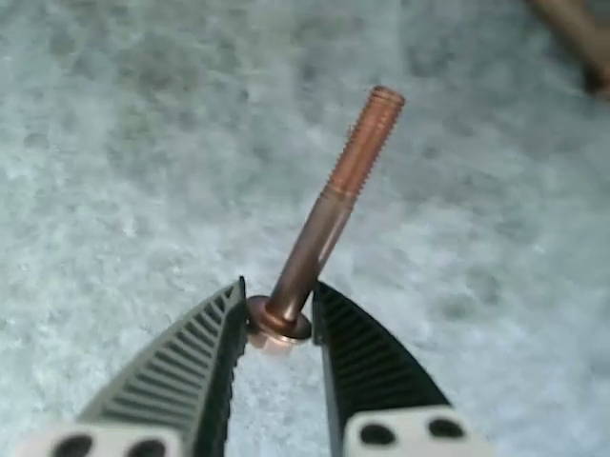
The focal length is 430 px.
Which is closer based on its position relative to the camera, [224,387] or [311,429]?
[224,387]

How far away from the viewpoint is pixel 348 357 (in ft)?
0.308

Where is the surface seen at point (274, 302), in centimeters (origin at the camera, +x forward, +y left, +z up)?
(11.6, 0.8, -1.9)

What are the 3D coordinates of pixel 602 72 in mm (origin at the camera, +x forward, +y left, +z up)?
(143, -99, 53)

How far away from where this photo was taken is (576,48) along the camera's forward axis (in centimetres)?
14.1

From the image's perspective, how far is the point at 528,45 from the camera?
0.140 metres

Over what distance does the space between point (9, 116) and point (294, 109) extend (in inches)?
3.73

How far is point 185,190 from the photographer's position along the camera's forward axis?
0.156 metres

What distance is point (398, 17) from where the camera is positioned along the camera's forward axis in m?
0.136

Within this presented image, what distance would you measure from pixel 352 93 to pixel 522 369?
14.7cm

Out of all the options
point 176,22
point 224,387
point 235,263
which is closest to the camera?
point 224,387

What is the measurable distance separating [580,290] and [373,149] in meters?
0.127

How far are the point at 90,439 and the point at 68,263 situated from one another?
11.2cm

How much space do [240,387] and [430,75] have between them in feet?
0.492

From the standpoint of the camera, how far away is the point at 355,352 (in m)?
0.095

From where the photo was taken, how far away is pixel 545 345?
191 millimetres

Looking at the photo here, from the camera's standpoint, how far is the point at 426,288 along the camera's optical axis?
17.6 cm

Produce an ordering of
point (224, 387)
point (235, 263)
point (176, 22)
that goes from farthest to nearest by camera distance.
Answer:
point (235, 263), point (176, 22), point (224, 387)

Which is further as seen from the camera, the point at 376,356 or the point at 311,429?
the point at 311,429

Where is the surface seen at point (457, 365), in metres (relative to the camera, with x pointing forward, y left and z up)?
(0.193, -0.068, -0.060)

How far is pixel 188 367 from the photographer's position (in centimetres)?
8.9

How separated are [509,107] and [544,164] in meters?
0.026

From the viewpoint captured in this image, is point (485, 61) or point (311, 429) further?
point (311, 429)
